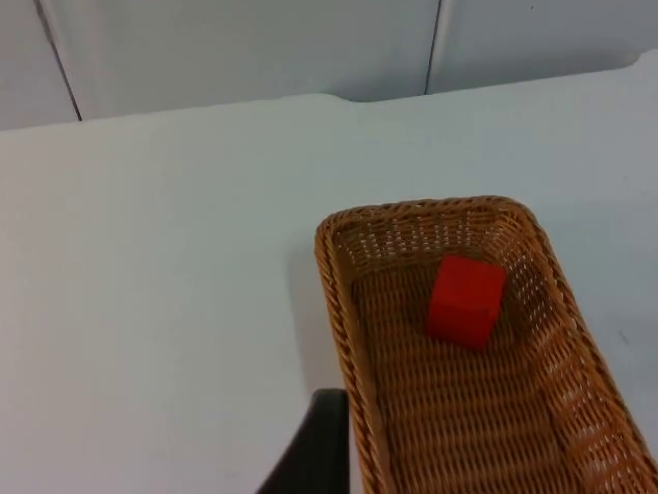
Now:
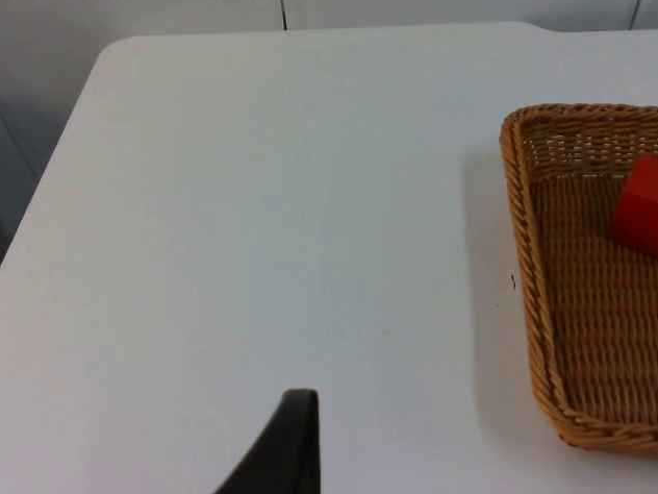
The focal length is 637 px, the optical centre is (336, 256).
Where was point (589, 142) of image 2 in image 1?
[399, 236]
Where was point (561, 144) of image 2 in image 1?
[374, 241]
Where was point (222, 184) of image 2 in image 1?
[24, 325]
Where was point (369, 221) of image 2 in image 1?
[195, 347]
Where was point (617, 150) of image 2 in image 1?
[425, 240]
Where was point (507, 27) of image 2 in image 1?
[311, 99]
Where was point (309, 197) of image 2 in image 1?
[127, 327]
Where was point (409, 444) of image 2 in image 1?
out of view
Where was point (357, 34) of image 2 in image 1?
[159, 118]
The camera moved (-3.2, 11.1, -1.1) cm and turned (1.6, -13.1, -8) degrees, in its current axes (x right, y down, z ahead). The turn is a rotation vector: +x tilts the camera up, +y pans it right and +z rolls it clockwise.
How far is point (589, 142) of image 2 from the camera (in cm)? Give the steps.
In image 1: (399, 236)
Lens distortion: small
With the camera's turn undone = (399, 236) rotated by (-1.6, 13.1, 8) degrees = (553, 273)
Parallax in y = 273 - 142 = 131 px
Pixels from centre = 273 - 256 = 17 px
Depth = (focal length * move down - pixels from centre * move ahead) / parallax = (637 * 11.1 - 17 * (-1.1)) / 131 = (7070.7 - (-18.7)) / 131 = 7089.4 / 131 = 54.1 cm
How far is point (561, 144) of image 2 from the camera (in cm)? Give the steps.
In image 1: (374, 241)
Lens distortion: small
With the camera's turn undone = (374, 241) rotated by (-1.6, 13.1, 8) degrees = (525, 275)
Parallax in y = 275 - 144 = 131 px
Pixels from centre = 275 - 256 = 19 px
Depth = (focal length * move down - pixels from centre * move ahead) / parallax = (637 * 11.1 - 19 * (-1.1)) / 131 = (7070.7 - (-20.9)) / 131 = 7091.6 / 131 = 54.1 cm
